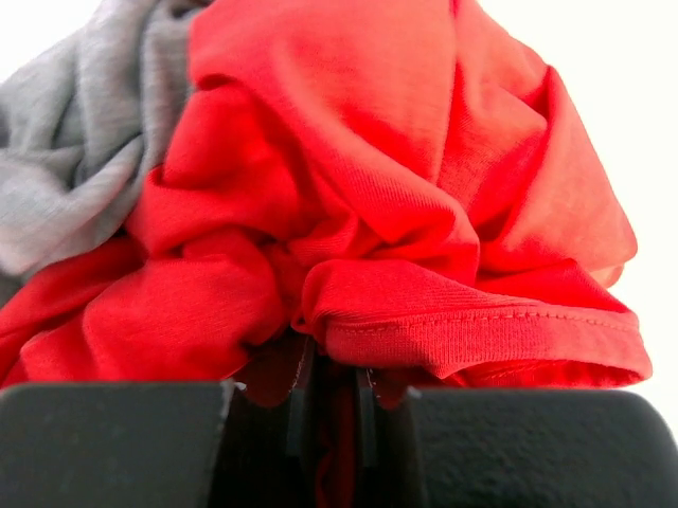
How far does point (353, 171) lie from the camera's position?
9.7 centimetres

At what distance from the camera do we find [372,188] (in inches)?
3.82

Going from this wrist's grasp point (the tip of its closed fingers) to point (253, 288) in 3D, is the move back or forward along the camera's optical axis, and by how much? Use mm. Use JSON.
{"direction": "back", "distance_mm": 41}

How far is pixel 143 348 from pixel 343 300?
55mm

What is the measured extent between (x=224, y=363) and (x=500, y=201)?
0.088 m

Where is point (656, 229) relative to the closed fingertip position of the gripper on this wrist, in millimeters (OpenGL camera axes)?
(238, 41, -158)

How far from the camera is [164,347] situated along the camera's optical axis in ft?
0.346

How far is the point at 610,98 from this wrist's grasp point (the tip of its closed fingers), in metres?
0.245

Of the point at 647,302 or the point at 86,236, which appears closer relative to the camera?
the point at 86,236

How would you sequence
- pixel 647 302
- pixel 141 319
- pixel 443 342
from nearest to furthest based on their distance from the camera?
pixel 443 342
pixel 141 319
pixel 647 302

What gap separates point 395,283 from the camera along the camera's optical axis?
3.77 inches

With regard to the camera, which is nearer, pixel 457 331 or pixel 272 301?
pixel 457 331

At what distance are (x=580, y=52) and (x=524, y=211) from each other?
200 millimetres

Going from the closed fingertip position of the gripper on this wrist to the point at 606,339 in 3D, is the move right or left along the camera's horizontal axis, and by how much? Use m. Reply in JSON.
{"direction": "right", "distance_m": 0.065}

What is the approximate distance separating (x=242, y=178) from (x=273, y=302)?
34mm

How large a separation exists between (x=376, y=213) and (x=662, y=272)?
327 millimetres

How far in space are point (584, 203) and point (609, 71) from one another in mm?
203

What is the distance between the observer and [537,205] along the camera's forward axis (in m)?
0.115

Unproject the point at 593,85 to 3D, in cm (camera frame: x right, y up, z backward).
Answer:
(15.9, 11.0, -25.8)

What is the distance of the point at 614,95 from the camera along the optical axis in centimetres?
26.8

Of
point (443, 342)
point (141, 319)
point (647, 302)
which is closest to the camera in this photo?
point (443, 342)

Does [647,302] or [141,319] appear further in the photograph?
[647,302]

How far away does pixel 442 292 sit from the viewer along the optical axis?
0.303 feet

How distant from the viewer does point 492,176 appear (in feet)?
0.384

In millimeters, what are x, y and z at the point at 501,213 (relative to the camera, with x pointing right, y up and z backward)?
(46, 14, -118)

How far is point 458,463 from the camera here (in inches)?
1.19

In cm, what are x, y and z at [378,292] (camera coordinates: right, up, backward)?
(0.8, -0.7, -9.4)
